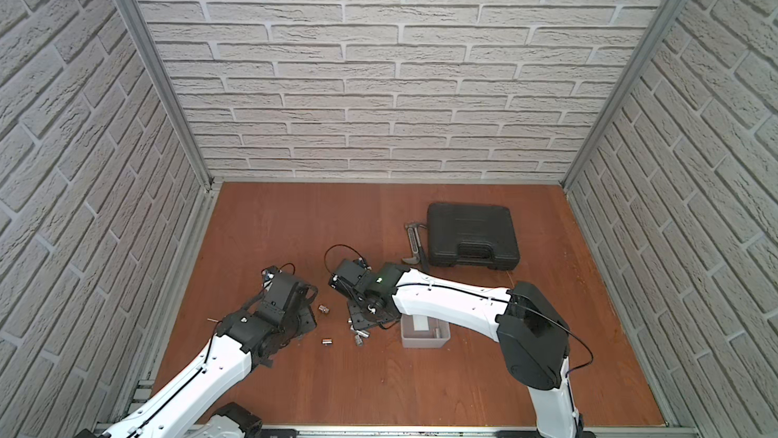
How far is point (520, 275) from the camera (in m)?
1.020
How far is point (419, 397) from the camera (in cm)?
82.4
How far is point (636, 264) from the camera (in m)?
0.953
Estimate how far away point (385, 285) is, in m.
0.628
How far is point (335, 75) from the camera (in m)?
0.990
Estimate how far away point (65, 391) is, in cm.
69.4
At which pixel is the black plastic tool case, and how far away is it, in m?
(488, 233), 1.038 m
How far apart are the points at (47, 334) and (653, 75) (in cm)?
136.6
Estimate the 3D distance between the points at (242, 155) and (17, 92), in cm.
62.8
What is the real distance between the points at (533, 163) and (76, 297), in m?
1.240
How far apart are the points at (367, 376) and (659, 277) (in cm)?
71.1
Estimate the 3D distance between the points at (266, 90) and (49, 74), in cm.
47.2
